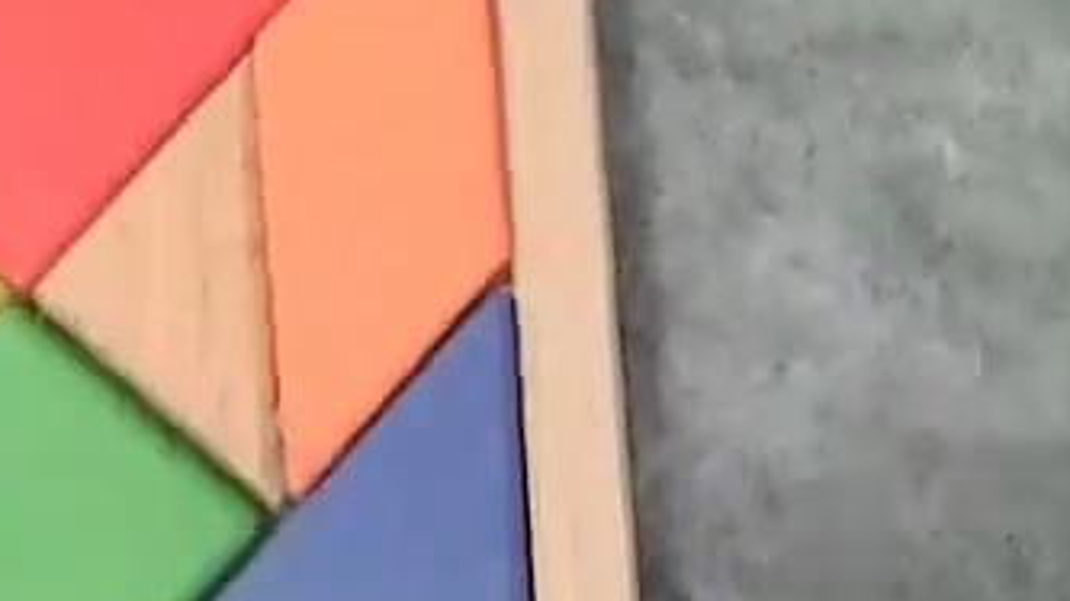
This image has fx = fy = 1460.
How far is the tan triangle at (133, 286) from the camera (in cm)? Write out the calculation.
Physical span ≈ 2.6 cm
Edges: (39, 294), (264, 277)
Span in the image = √((264 - 39)² + (294 - 277)²) = 226 px
Distance = focal length × physical span / span in the image = 1460 × 2.6 / 226 = 16.8 cm
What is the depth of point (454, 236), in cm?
15.4
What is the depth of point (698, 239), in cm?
16.0
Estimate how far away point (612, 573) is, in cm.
15.2
